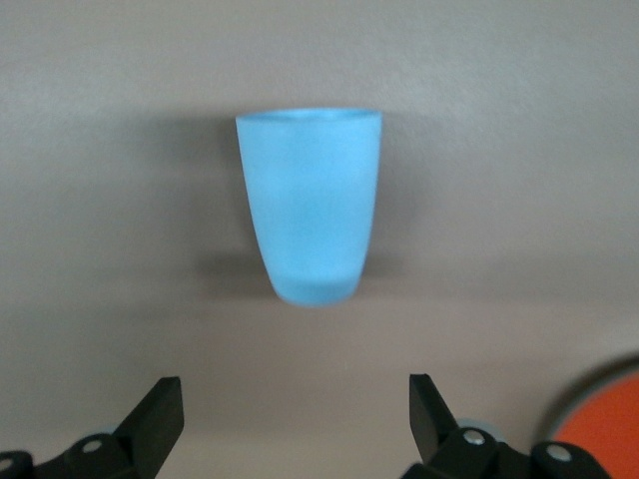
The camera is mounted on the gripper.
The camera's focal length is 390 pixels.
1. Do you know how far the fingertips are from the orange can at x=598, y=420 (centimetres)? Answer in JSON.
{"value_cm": 23.0}
